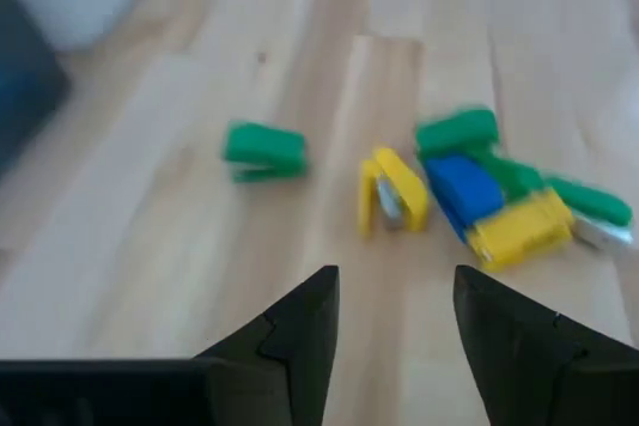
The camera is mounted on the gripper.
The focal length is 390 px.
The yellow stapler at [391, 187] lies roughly 6.9 cm from the fingertips.
